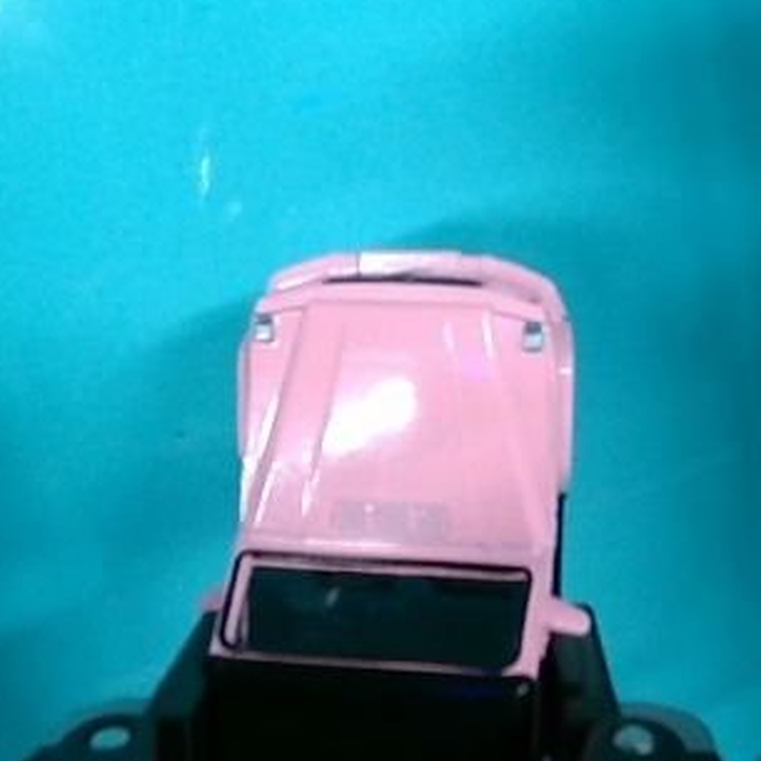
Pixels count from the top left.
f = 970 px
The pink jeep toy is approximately 0.048 m in width.
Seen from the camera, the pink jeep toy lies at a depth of 0.140 m.
